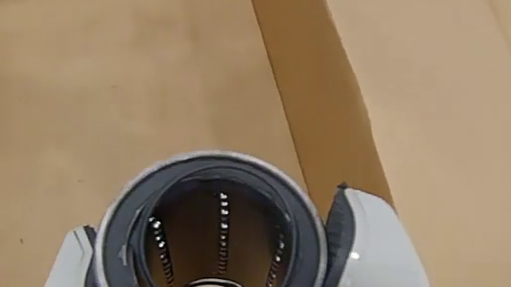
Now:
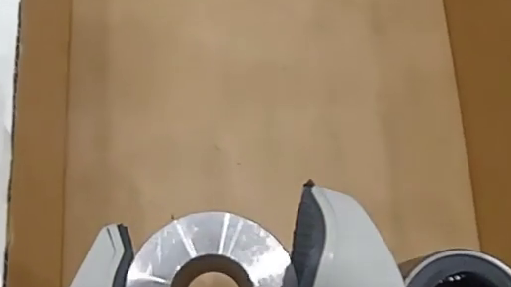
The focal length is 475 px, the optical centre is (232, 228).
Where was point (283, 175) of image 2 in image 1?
[122, 184]
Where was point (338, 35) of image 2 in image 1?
[160, 51]
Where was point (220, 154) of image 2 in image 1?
[60, 175]
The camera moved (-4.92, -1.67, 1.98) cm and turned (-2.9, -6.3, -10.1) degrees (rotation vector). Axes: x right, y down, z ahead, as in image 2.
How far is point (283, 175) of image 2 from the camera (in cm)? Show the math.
In image 1: (122, 184)
Lens distortion: small
With the camera's turn undone = (122, 184) rotated by (2.9, 6.3, 10.1) degrees = (186, 147)
Shift in x = 186 - 283 = -97 px
Pixels from centre = 186 - 232 = -46 px
Depth = (focal length × move right - pixels from centre × move ahead) / shift = (475 × (-4.92) - (-46) × 1.98) / (-97) = (-2337 - (-91.08)) / (-97) = -2245.92 / (-97) = 23.2 cm
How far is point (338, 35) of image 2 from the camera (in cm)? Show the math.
In image 1: (160, 51)
Lens distortion: small
With the camera's turn undone = (160, 51) rotated by (2.9, 6.3, 10.1) degrees = (246, 19)
Shift in x = 246 - 338 = -92 px
Pixels from centre = 246 - 232 = 14 px
Depth = (focal length × move right - pixels from centre × move ahead) / shift = (475 × (-4.92) - 14 × 1.98) / (-92) = (-2337 - 27.72) / (-92) = -2364.72 / (-92) = 25.7 cm
